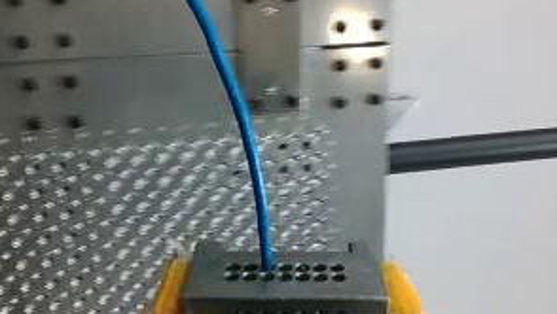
<question>Checking: how far is the spot at pixel (199, 144) from the spot at pixel (17, 44) in inches?</question>
<answer>Roughly 6.0 in</answer>
<question>Checking: how far is the spot at pixel (431, 248) from the spot at pixel (387, 123) in inches?</question>
<answer>Roughly 5.9 in</answer>
<question>Checking: how far is the spot at pixel (438, 137) from the spot at pixel (467, 29) in inches?</question>
<answer>Roughly 3.9 in</answer>
